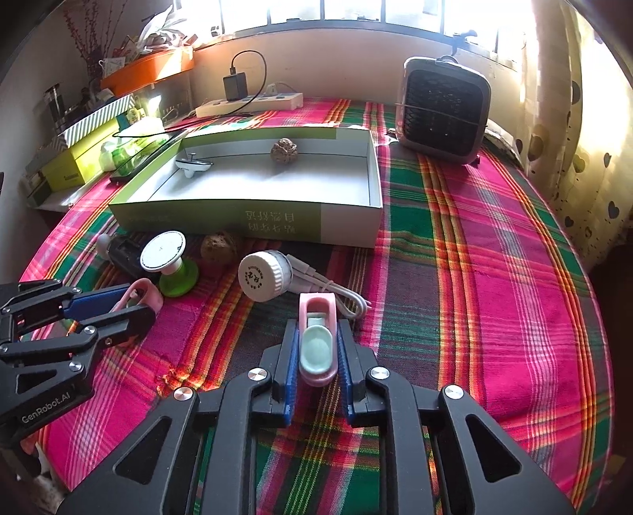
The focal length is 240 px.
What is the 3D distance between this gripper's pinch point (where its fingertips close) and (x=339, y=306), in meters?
0.020

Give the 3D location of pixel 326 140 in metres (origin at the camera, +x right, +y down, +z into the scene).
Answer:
(0.013, -0.138, 0.245)

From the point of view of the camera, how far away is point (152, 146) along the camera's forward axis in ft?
1.149

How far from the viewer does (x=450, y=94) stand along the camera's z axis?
19.6 cm

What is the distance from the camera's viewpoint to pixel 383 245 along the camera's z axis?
168 mm

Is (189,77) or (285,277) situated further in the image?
(189,77)

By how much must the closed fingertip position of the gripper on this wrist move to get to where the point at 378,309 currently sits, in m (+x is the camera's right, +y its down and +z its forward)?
(0.036, -0.011, 0.008)

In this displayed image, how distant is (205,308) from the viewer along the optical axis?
0.457ft

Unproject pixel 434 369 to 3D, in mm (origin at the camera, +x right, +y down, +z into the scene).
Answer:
(64, 56, 111)

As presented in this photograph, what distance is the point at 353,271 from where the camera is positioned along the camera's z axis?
15.5cm

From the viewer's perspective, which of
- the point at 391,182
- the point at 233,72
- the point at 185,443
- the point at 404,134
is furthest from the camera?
the point at 233,72

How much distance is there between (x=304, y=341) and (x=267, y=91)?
0.529 m

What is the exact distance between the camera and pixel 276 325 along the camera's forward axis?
0.133 meters

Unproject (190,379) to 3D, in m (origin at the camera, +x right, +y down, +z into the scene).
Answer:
(-0.067, 0.062, 0.110)

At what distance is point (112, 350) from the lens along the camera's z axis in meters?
0.116

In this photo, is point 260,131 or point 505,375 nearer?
point 505,375

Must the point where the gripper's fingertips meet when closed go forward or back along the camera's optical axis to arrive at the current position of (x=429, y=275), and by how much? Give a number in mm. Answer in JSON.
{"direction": "forward", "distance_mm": 22}

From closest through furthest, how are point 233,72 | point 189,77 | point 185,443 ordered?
1. point 185,443
2. point 233,72
3. point 189,77

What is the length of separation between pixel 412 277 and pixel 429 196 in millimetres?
105

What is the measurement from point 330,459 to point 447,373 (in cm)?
7.5

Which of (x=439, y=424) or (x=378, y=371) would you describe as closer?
(x=439, y=424)

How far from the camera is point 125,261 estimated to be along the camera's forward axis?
0.463 feet

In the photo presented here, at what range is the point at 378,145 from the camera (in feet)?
0.943

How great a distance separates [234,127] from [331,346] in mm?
403

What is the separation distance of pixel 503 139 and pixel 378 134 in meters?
0.246

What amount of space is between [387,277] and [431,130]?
0.706ft

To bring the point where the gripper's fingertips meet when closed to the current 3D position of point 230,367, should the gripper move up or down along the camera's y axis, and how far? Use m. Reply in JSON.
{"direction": "down", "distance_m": 0.018}
